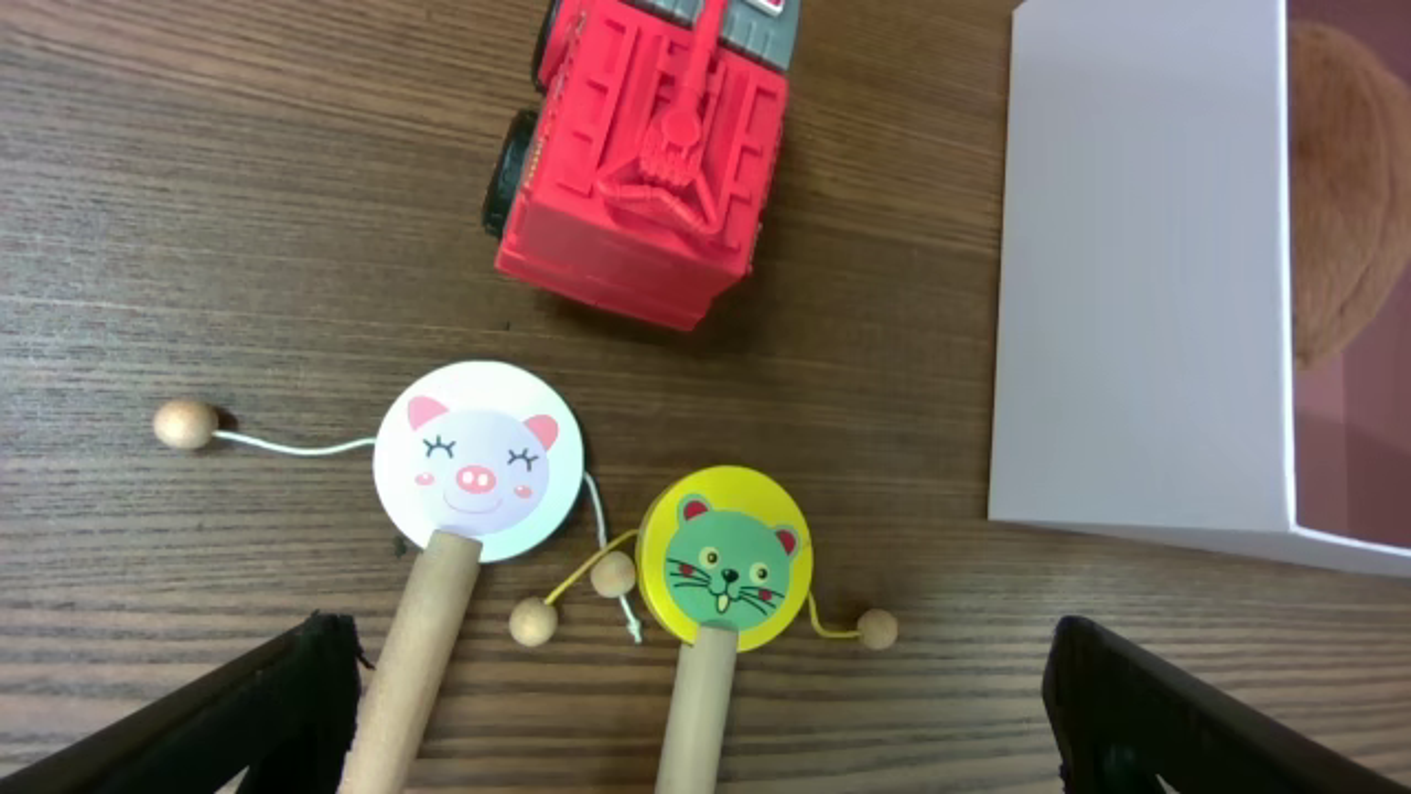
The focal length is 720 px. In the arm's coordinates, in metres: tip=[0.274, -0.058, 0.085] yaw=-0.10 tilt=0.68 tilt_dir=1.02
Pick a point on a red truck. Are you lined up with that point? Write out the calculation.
Red truck: pixel (633, 168)
Spot straight below the gripper: (583, 582)
Error right in the image ≈ -0.003 m
Error up in the image ≈ 0.082 m
Image right, in the arm's axes = (cos(yaw), sin(yaw)) = (cos(-0.10), sin(-0.10)) = (0.995, -0.100)
Image up, in the arm's axes = (-sin(yaw), cos(yaw)) = (0.100, 0.995)
Move = error right * image right + error up * image up = -0.003 * (0.995, -0.100) + 0.082 * (0.100, 0.995) = (0.005, 0.082) m
New position = tip + move = (0.274, -0.058) + (0.005, 0.082) = (0.279, 0.024) m
Length of the move = sqrt(0.005^2 + 0.082^2) = 0.082 m
Lined up (within 0.02 m)? 0.082 >= 0.02, so no
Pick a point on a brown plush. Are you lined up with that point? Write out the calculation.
Brown plush: pixel (1350, 111)
Spot straight below the gripper: (583, 582)
Error right in the image ≈ 0.182 m
Error up in the image ≈ 0.122 m
Image right, in the arm's axes = (cos(yaw), sin(yaw)) = (cos(-0.10), sin(-0.10)) = (0.995, -0.100)
Image up, in the arm's axes = (-sin(yaw), cos(yaw)) = (0.100, 0.995)
Move = error right * image right + error up * image up = 0.182 * (0.995, -0.100) + 0.122 * (0.100, 0.995) = (0.193, 0.103) m
New position = tip + move = (0.274, -0.058) + (0.193, 0.103) = (0.467, 0.045) m
Length of the move = sqrt(0.193^2 + 0.103^2) = 0.219 m
Lined up (within 0.02 m)? 0.219 >= 0.02, so no
